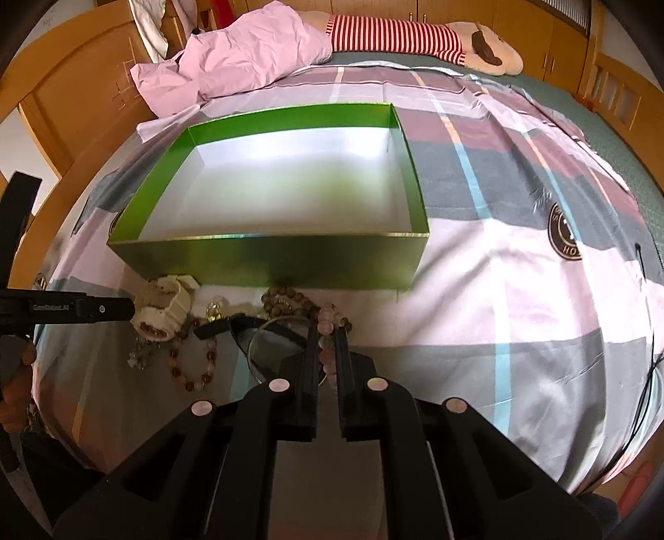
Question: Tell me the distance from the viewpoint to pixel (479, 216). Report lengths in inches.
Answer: 9.4

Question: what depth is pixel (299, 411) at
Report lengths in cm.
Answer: 6.9

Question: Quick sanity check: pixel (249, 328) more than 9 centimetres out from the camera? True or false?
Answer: true

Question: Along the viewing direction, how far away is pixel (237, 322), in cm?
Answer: 19.8

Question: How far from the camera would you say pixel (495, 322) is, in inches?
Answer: 7.2

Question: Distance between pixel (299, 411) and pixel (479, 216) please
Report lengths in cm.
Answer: 26.4

